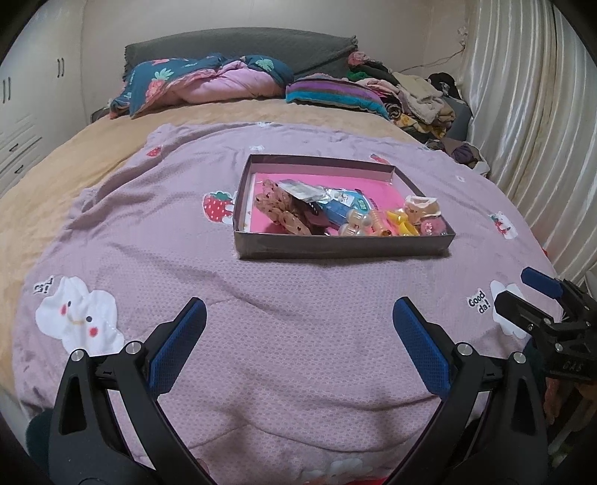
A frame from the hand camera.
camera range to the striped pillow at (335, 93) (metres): 1.092
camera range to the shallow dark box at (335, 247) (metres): 0.261
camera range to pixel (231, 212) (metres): 0.327
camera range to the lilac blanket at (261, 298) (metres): 0.222
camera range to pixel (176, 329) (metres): 0.078
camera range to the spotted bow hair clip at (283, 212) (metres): 0.289
